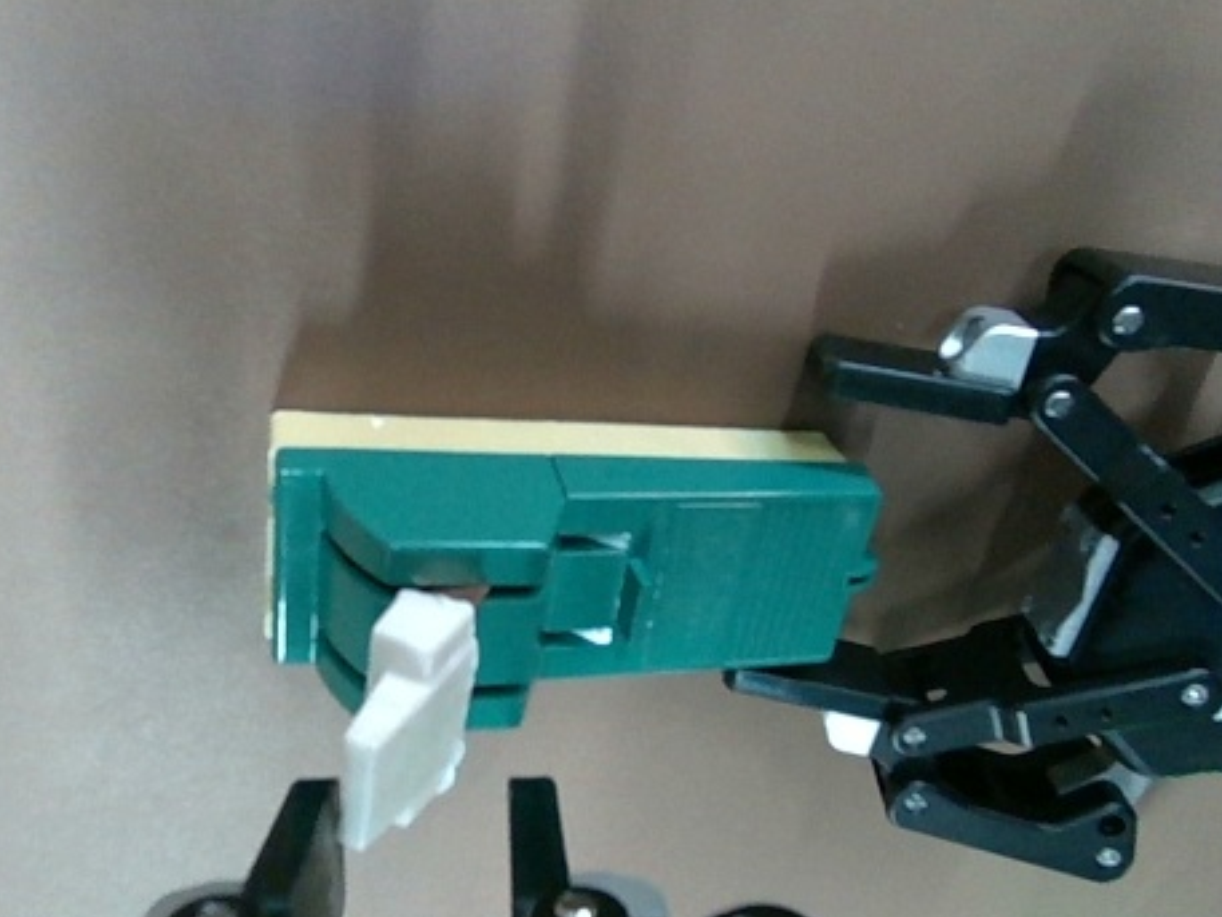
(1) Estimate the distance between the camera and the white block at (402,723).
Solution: 148 mm
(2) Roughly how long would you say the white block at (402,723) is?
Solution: 36 mm
